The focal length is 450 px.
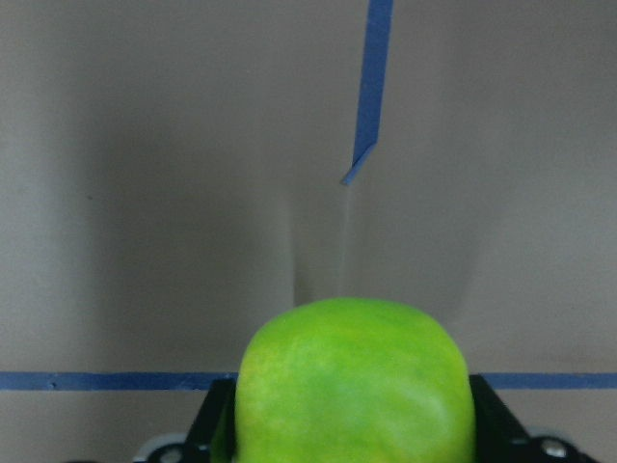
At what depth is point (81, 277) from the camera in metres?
0.196

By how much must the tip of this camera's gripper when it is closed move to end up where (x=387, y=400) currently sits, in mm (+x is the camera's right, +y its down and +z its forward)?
(12, -3, -14)

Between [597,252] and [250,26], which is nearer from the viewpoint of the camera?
[250,26]

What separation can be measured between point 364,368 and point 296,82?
11.3 cm

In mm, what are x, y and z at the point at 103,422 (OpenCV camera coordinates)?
(-101, 92, 217)

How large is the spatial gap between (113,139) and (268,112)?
0.064 metres

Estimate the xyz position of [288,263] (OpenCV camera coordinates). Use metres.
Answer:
(-0.010, 0.014, 0.201)

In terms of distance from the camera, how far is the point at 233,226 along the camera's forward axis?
0.194 metres

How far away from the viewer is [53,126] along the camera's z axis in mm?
177

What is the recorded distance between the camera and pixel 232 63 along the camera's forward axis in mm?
176

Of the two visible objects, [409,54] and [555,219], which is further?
[555,219]

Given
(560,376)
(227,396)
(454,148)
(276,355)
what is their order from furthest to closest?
1. (560,376)
2. (454,148)
3. (276,355)
4. (227,396)

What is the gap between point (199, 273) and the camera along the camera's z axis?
199mm

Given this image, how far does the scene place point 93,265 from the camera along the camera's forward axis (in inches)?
7.66

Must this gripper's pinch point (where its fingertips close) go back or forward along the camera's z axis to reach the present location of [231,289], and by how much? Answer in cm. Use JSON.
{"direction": "forward", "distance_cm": 4.2}

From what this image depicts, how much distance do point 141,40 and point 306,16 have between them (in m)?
0.064

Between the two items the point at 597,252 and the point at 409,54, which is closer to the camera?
the point at 409,54

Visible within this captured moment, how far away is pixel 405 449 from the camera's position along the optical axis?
139 mm

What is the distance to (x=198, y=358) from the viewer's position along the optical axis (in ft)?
0.692

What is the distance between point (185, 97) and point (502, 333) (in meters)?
0.183

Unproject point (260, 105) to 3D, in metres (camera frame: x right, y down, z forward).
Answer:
(-0.020, -0.052, 0.181)

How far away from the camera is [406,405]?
0.478ft

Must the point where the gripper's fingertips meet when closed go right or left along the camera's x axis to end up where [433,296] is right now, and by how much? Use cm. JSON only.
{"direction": "right", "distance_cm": 4.5}

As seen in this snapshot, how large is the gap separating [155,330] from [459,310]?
14.3 cm

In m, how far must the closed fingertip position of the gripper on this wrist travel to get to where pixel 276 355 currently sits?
0.028

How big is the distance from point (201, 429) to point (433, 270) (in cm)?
12.9

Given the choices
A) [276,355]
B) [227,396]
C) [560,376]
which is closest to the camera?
[227,396]
